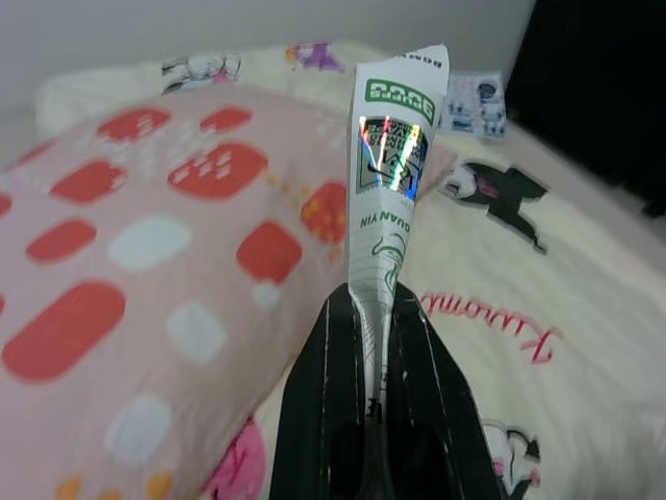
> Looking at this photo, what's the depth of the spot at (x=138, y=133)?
44 centimetres
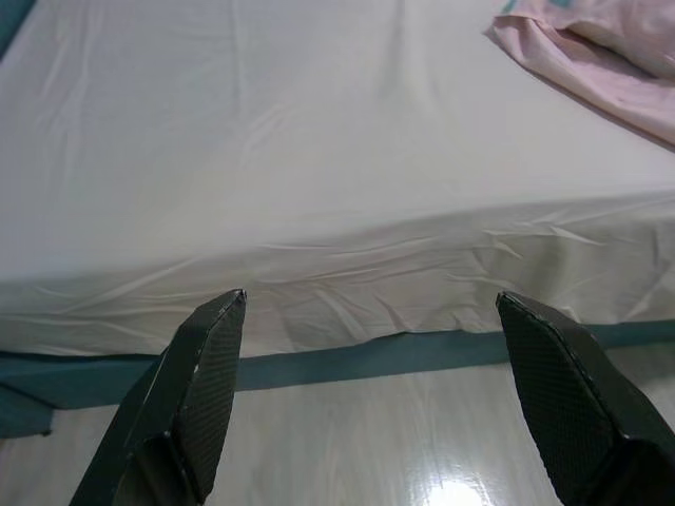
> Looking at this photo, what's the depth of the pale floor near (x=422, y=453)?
76 centimetres
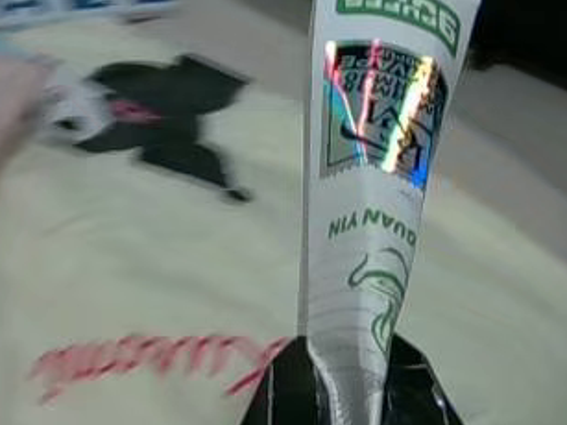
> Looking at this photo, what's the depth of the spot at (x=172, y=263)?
44 centimetres
